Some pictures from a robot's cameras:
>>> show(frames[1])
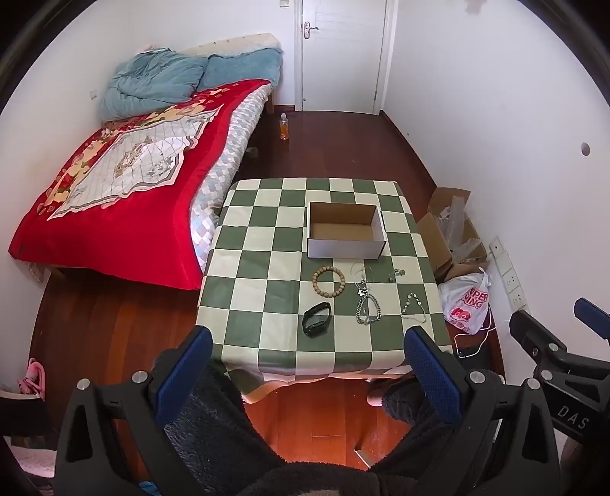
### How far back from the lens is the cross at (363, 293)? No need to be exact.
Around 51 centimeters.

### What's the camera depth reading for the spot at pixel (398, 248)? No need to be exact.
Around 58 centimeters.

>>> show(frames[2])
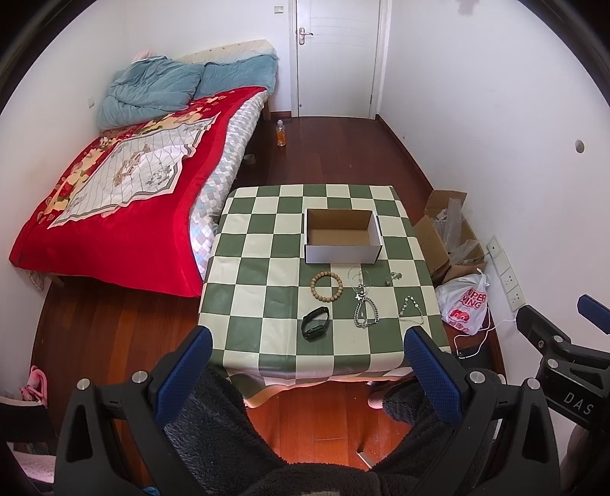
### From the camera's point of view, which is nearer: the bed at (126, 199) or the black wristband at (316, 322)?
The black wristband.

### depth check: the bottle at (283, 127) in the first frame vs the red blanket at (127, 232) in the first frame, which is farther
The bottle.

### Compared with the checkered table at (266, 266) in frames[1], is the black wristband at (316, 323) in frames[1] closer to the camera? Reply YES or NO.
YES.

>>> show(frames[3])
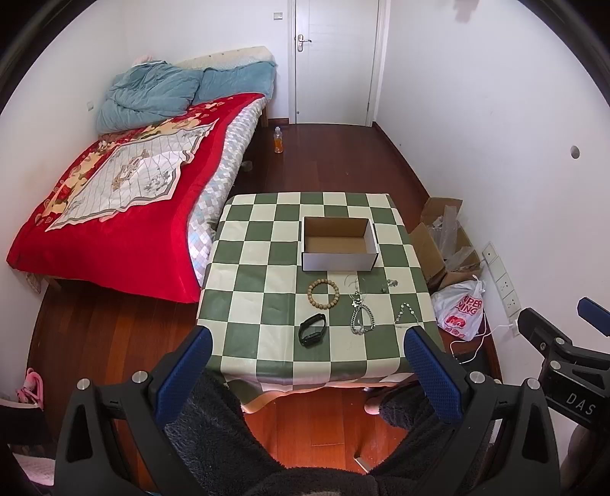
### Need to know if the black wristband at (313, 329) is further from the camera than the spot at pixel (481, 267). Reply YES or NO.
NO.

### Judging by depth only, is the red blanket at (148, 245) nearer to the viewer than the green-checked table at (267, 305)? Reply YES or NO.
NO.

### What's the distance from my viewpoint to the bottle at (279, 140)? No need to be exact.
Around 175 centimeters.

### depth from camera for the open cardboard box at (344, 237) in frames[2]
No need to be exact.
Around 62 centimeters.

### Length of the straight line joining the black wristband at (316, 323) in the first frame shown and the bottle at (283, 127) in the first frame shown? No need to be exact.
Around 173 centimeters.

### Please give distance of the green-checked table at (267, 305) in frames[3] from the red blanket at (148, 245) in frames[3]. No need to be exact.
Around 44 centimeters.

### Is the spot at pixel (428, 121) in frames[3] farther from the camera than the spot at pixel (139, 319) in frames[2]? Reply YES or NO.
YES.

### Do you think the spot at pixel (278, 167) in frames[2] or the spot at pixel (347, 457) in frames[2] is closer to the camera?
The spot at pixel (347, 457) in frames[2].

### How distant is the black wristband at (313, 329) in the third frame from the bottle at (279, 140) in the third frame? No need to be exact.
Around 171 centimeters.

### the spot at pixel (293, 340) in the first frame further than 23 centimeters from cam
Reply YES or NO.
YES.

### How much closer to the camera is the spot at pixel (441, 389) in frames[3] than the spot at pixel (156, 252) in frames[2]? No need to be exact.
57 centimeters.

